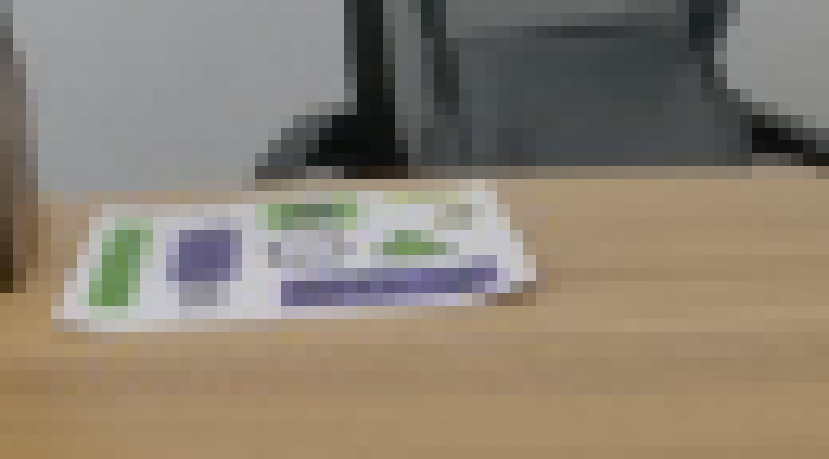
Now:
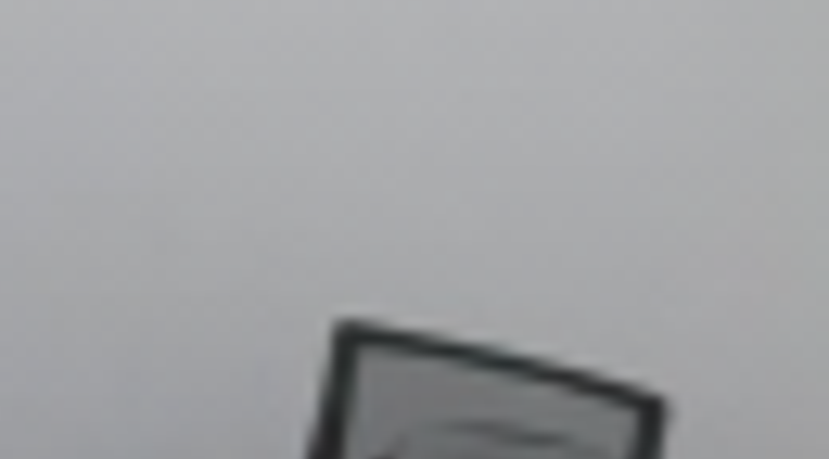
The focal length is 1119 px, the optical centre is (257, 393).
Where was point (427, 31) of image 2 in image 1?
out of view
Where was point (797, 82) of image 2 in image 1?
out of view
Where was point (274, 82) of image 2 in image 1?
out of view
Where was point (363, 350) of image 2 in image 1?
out of view
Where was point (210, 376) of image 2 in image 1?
out of view
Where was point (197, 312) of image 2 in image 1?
out of view
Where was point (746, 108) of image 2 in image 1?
out of view
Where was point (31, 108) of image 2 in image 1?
out of view
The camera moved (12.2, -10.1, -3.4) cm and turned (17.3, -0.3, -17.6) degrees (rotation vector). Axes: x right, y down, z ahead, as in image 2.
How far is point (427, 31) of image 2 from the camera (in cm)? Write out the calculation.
Same point in image 1: out of view, so can't triangulate
Estimated depth ~ 162.1 cm
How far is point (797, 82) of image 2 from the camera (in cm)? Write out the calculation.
Same point in image 1: out of view, so can't triangulate
Estimated depth ~ 154.4 cm
